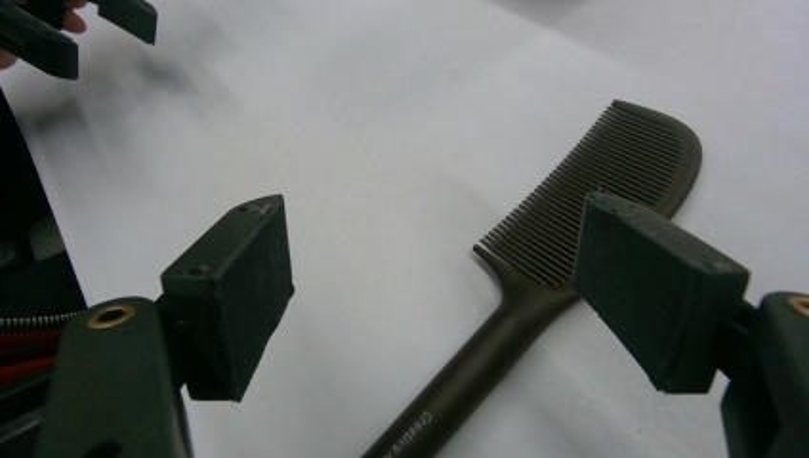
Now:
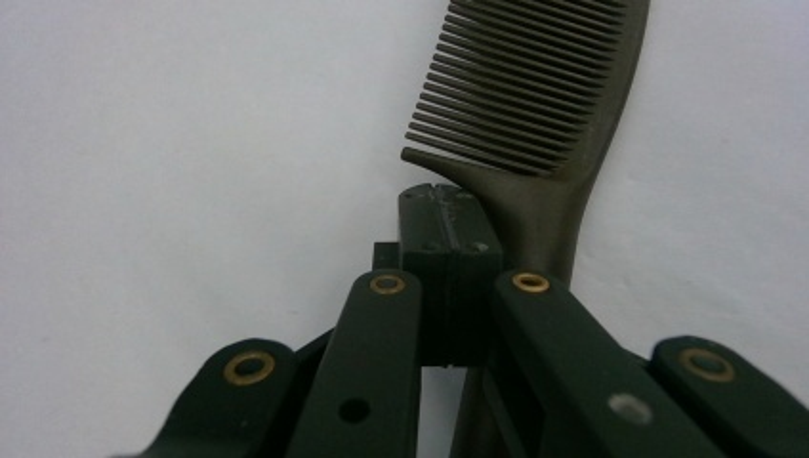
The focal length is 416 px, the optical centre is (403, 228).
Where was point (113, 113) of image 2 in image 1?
[320, 239]
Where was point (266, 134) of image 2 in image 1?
[429, 260]
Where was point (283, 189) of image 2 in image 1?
[442, 298]
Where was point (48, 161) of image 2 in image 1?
hidden
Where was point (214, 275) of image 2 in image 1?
[392, 355]
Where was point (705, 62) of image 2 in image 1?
[737, 229]
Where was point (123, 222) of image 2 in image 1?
[325, 313]
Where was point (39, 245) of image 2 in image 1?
hidden
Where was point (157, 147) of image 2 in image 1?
[351, 264]
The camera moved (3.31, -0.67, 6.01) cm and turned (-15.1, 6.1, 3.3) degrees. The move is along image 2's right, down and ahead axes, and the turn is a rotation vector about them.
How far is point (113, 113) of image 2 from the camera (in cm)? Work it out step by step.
In image 1: (320, 239)
Lens distortion: small
Without the rotation = (320, 239) rotated by (15.1, -6.1, -3.3) degrees = (267, 133)
Parallax in x = 267 - 113 = 154 px
Pixels from centre = 267 - 403 = -136 px
Depth = (focal length * move right - pixels from centre * move ahead) / parallax = (416 * 3.31 - (-136) * 6.01) / 154 = (1376.96 - (-817.36)) / 154 = 2194.32 / 154 = 14.2 cm
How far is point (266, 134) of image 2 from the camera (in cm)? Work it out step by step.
In image 1: (429, 260)
Lens distortion: small
Without the rotation = (429, 260) rotated by (15.1, -6.1, -3.3) degrees = (383, 149)
Parallax in x = 383 - 266 = 117 px
Pixels from centre = 383 - 403 = -20 px
Depth = (focal length * move right - pixels from centre * move ahead) / parallax = (416 * 3.31 - (-20) * 6.01) / 117 = (1376.96 - (-120.2)) / 117 = 1497.16 / 117 = 12.8 cm
